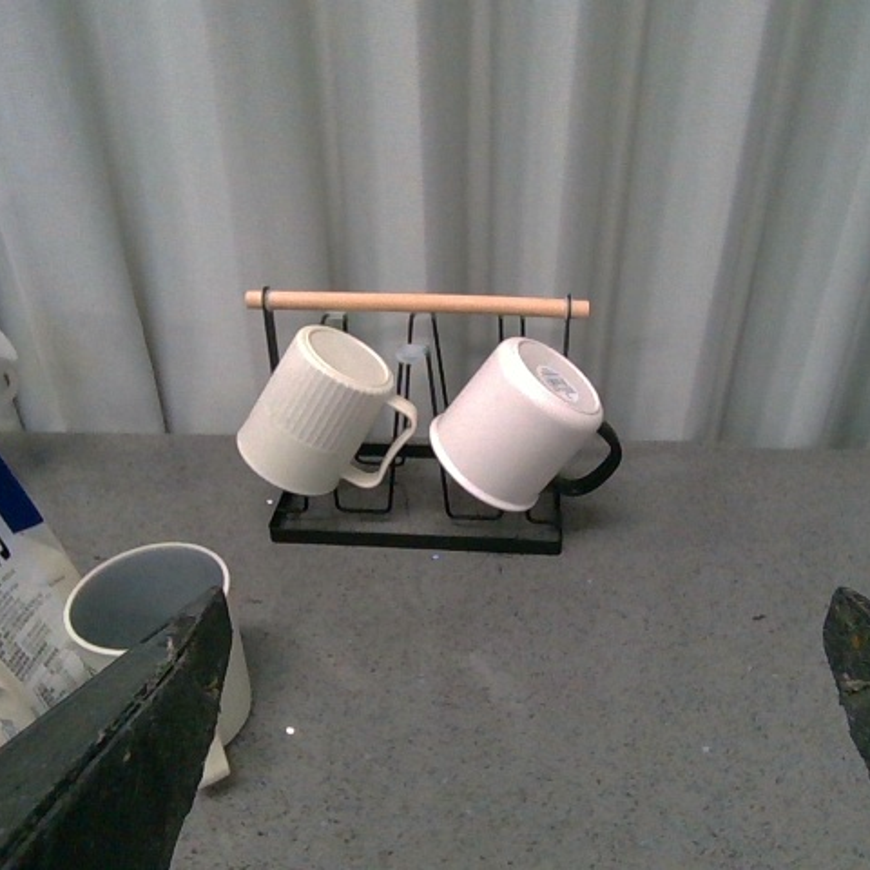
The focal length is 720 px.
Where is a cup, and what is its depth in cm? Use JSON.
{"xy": [528, 412], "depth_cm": 45.7}
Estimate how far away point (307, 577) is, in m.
0.53
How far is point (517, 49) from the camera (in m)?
0.56
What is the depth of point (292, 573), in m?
0.53
